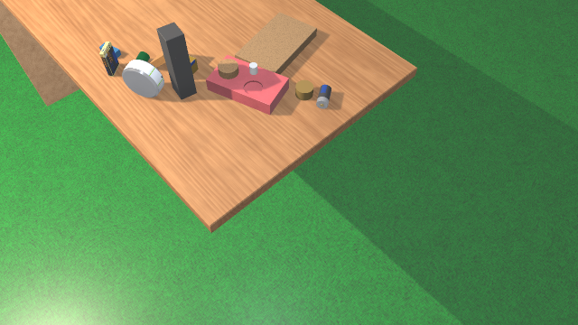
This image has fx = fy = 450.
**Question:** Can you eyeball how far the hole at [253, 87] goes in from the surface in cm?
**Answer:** Approx. 0.4 cm.

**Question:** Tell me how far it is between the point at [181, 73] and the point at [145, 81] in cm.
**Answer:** Approx. 8.0 cm.

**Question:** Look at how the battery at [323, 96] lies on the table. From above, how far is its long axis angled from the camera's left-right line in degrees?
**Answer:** Approx. 77 deg.

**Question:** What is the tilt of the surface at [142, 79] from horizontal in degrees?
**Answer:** Approx. 89 deg.

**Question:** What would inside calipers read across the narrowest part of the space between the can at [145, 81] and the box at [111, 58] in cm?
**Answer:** Approx. 5.6 cm.

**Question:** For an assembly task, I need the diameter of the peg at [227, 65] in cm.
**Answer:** Approx. 4.5 cm.

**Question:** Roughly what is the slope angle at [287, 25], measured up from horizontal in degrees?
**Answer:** Approx. 0 deg.

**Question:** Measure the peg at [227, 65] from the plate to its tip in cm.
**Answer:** Approx. 1.9 cm.

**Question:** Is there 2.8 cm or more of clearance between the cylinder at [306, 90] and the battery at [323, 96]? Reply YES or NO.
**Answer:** NO.

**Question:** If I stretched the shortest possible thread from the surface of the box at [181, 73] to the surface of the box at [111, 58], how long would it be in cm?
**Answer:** Approx. 14.5 cm.

